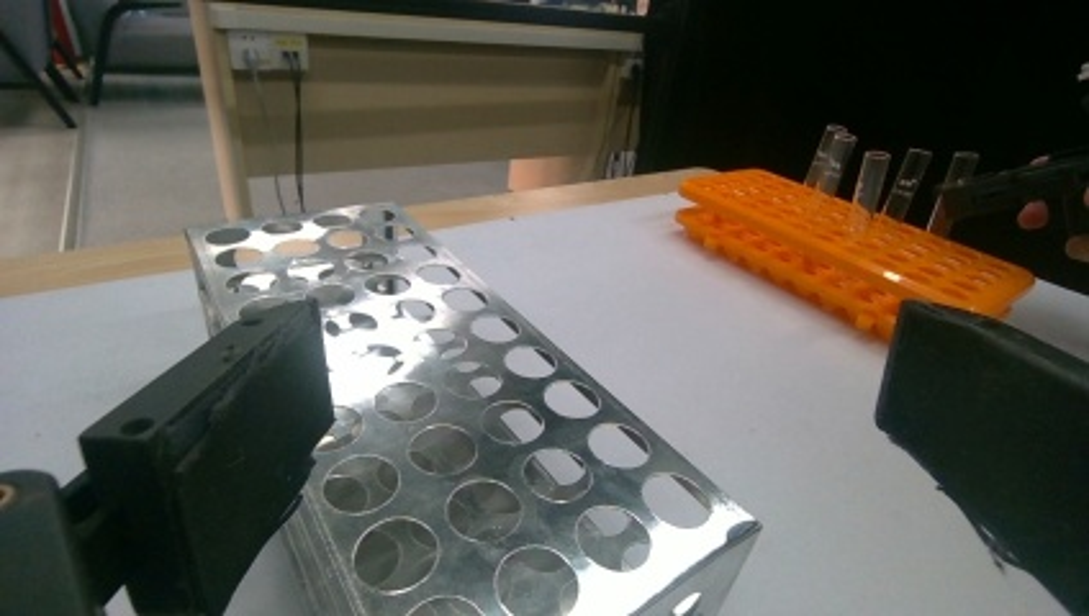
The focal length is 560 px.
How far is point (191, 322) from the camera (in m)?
0.32
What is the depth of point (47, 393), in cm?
25.8
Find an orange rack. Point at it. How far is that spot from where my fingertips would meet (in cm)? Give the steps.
Where the fingertips would meet: pixel (593, 317), depth ≈ 11.2 cm
Orange rack: pixel (851, 260), depth ≈ 38.5 cm
Ahead = object depth - fingertip depth = 38.5 - 11.2 = 27.3 cm
Right of the fingertips ≈ 20.3 cm
Down from the fingertips ≈ -3.5 cm
Straight-line distance = sqrt(ahead^2 + right^2 + down^2) = sqrt(27.3^2 + 20.3^2 + (-3.5)^2) = 34.2 cm
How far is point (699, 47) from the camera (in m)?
1.45
